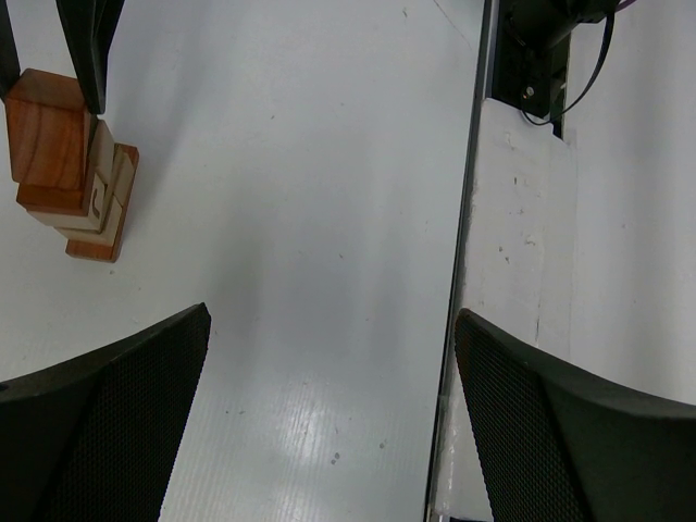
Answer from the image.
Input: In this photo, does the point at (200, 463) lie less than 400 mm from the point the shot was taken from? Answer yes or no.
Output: yes
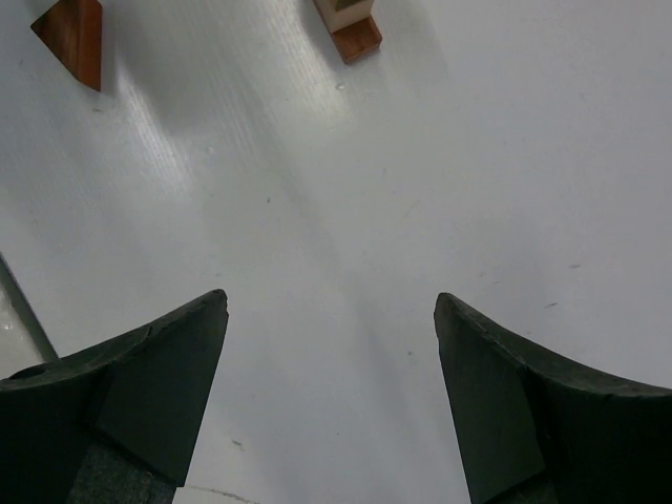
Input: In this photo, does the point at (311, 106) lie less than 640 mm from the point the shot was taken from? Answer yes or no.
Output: yes
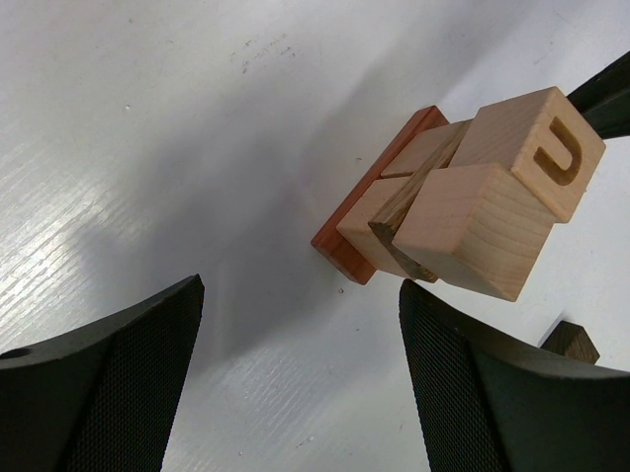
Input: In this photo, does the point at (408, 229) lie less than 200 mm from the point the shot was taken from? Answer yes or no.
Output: yes
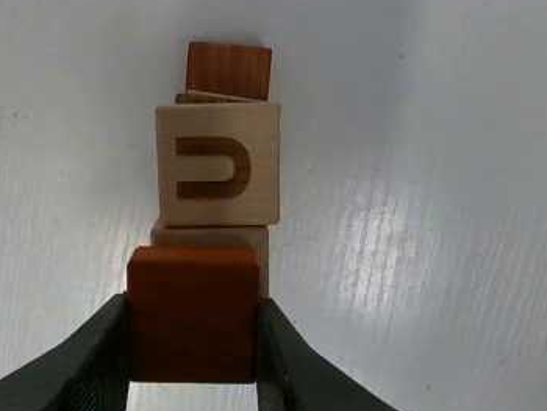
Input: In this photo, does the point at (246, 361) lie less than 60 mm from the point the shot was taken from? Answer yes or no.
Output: no
